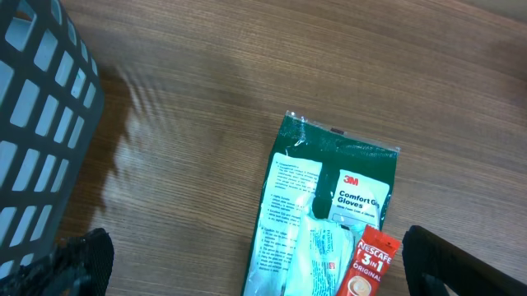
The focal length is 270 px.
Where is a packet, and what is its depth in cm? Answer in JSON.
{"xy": [377, 247], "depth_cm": 23.2}
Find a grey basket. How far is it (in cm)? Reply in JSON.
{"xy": [52, 95], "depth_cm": 17.6}
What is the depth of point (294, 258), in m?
0.240
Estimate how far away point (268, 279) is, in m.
0.252
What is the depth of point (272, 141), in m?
0.298
